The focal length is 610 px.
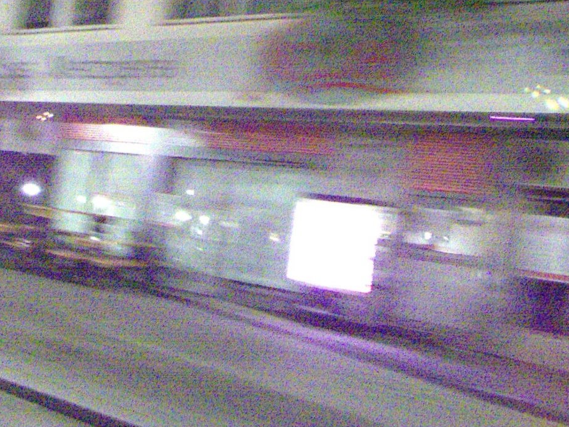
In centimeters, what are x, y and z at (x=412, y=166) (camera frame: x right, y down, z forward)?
(195, -71, 990)

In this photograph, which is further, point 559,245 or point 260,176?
point 260,176

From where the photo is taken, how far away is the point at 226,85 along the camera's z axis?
10.1 m

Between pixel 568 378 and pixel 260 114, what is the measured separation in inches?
226

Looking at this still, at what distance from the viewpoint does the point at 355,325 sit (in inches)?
358

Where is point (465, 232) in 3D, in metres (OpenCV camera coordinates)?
(2.66, 0.26, 9.69)

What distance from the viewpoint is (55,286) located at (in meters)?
9.12

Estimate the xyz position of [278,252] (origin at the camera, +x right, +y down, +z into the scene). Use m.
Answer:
(-0.14, 0.67, 11.00)

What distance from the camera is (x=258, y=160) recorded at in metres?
10.9

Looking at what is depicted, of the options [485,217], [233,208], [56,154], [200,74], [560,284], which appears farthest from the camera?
[56,154]

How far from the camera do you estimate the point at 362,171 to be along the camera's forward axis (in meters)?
10.2

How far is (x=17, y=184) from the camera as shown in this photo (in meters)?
12.9

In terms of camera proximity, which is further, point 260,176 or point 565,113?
point 260,176

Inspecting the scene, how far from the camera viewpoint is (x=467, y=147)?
9682 mm

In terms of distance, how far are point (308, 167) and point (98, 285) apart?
4.04 m

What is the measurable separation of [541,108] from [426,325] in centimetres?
337

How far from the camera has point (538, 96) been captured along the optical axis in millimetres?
8397

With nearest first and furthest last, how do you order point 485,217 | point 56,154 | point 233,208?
point 485,217 < point 233,208 < point 56,154

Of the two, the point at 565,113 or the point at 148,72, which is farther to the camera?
the point at 148,72

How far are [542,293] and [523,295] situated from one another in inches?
9.9

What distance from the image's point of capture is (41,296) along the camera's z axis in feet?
26.0

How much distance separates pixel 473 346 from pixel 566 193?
241cm

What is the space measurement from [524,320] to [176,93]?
6.40 meters
